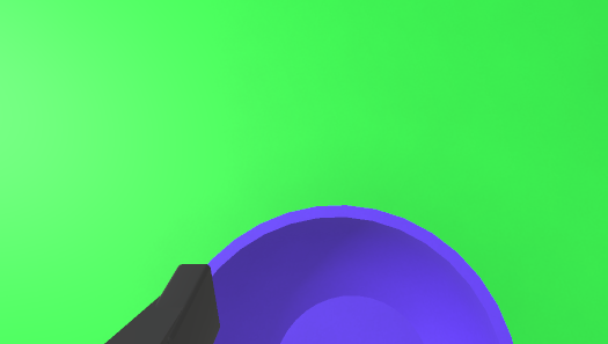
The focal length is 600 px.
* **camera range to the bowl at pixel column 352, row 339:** 16.6 centimetres
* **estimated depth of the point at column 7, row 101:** 21.8 centimetres
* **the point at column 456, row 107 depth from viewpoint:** 17.8 centimetres
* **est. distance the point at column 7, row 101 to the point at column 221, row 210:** 8.9 centimetres
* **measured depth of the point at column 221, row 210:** 18.9 centimetres
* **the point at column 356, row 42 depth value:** 19.1 centimetres
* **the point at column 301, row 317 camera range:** 17.1 centimetres
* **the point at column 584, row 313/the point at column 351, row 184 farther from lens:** the point at column 351, row 184
